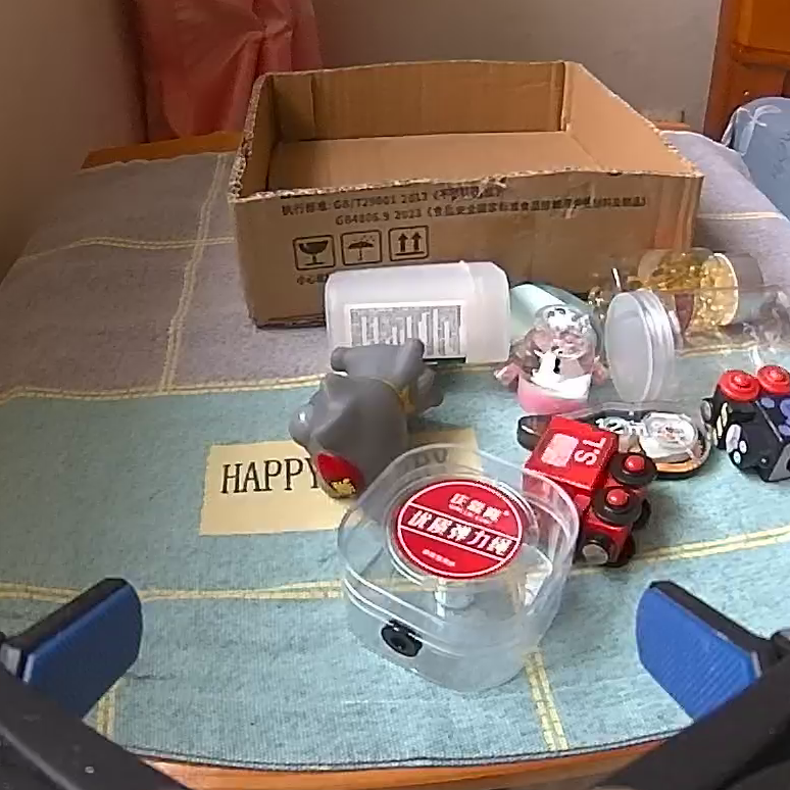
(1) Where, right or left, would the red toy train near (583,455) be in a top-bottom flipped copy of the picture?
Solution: right
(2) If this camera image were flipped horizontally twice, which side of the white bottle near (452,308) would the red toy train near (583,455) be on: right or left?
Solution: right
